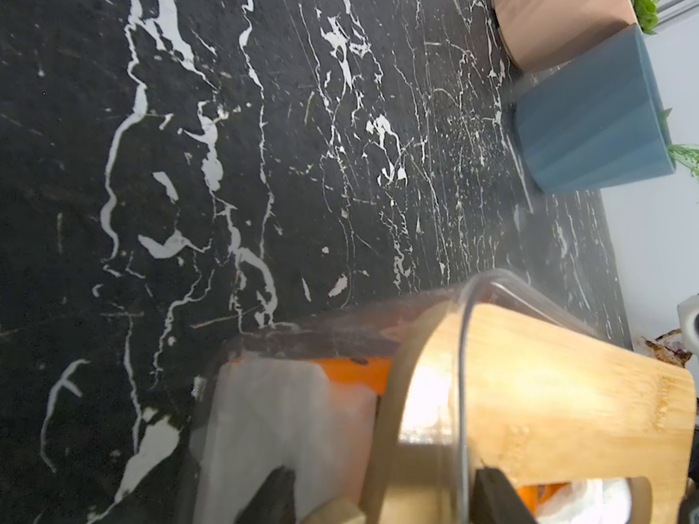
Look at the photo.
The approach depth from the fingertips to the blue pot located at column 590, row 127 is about 324 mm.
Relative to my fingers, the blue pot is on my right.
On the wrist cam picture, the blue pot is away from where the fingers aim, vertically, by 12 mm up.
